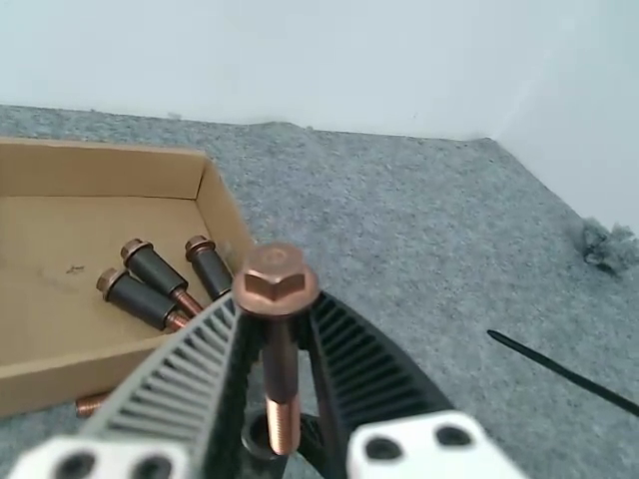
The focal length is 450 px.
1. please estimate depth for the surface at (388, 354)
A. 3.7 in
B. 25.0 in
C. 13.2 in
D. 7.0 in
A.
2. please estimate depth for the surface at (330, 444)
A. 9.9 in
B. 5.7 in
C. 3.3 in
C.
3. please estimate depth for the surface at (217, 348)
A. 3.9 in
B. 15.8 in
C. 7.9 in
A.
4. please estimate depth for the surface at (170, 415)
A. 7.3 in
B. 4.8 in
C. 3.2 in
C.
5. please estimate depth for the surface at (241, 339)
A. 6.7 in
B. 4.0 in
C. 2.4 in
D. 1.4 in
B.
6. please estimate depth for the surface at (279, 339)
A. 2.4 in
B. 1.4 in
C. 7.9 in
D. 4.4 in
D.
